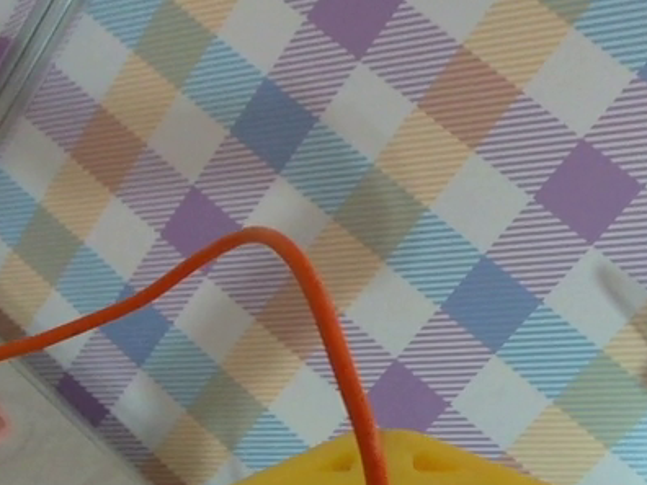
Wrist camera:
1. What is the depth value of the spot at (115, 54), in centimeters?
87.5 centimetres
2. Estimate the camera's range to the spot at (198, 320). (Unit: centimeters)
89.3 centimetres
3. What is the depth value of the spot at (371, 128), in centimeters?
77.6 centimetres
